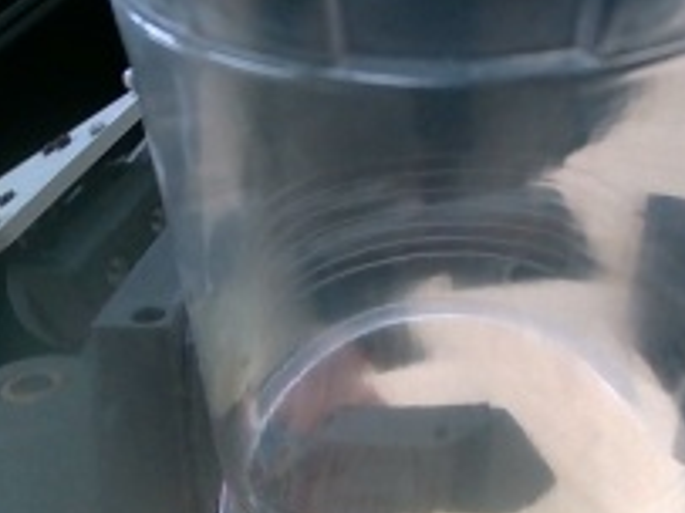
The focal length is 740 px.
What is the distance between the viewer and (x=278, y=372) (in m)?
0.070

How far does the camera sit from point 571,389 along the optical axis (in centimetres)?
6.8

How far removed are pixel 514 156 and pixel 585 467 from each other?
0.115ft

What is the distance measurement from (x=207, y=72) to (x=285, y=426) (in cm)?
3.5

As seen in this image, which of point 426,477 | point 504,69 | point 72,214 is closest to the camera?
point 504,69

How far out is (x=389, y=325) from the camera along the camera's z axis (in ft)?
0.212

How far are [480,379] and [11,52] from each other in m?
1.100

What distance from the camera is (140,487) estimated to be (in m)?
0.079

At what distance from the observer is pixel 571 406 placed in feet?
0.227

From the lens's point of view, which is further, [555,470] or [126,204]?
[126,204]

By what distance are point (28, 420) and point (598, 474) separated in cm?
5.4

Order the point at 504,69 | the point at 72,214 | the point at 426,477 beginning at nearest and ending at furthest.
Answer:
the point at 504,69
the point at 426,477
the point at 72,214

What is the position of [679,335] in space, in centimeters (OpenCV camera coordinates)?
(3.3, 0.8, 7.0)

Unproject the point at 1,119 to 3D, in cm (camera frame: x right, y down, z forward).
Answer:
(-47.3, -19.2, 103.4)

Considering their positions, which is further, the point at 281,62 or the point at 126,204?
the point at 126,204

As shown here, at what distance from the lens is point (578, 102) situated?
0.052 meters

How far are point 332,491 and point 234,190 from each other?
0.032 meters

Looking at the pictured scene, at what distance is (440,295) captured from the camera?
2.47 inches

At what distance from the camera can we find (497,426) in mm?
68

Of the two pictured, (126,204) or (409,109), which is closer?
(409,109)

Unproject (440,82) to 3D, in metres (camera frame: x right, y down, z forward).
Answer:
(0.007, -0.012, 0.050)

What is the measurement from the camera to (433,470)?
7.0 centimetres
